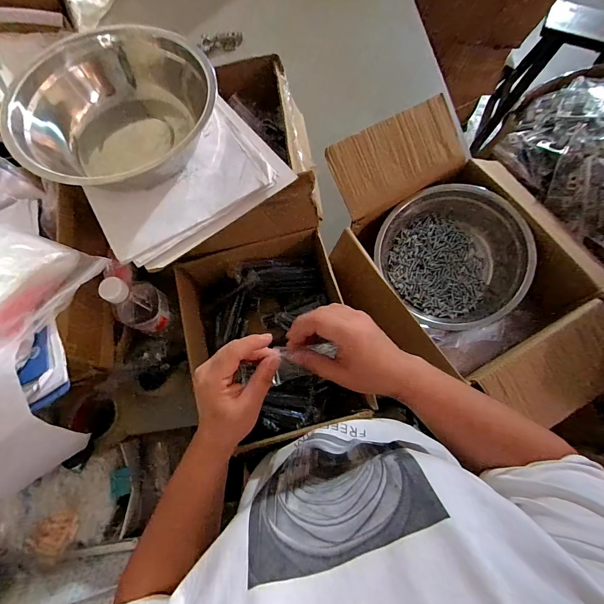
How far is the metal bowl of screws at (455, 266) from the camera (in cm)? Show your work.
Endpoints: (373, 257), (537, 257)
Actual size ≈ 29.3 cm
Size in pixels = 537 - 373 = 164 px
Focal length ≈ 340 px
Depth = focal length · actual size / size in pixels = 340 · 29.3 / 164 = 60.7 cm
